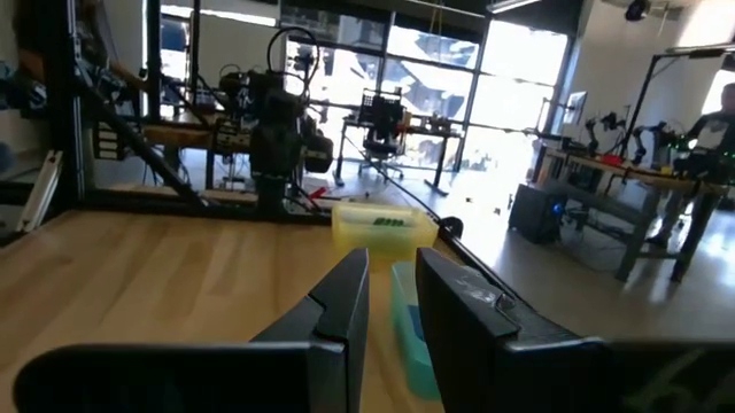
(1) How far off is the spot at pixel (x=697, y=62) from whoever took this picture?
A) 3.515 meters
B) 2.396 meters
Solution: A)
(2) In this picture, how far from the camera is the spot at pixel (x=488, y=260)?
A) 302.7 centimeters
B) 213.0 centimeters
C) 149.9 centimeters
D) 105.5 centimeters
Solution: A)
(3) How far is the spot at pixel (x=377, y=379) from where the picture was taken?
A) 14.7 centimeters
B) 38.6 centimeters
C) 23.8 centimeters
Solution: B)
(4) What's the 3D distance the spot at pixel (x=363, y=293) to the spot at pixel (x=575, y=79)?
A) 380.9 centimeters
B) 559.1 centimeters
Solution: B)
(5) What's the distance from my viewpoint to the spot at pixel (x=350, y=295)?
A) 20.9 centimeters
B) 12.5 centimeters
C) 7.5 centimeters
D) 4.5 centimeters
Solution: C)
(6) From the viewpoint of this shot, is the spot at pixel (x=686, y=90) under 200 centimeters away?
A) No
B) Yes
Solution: A)
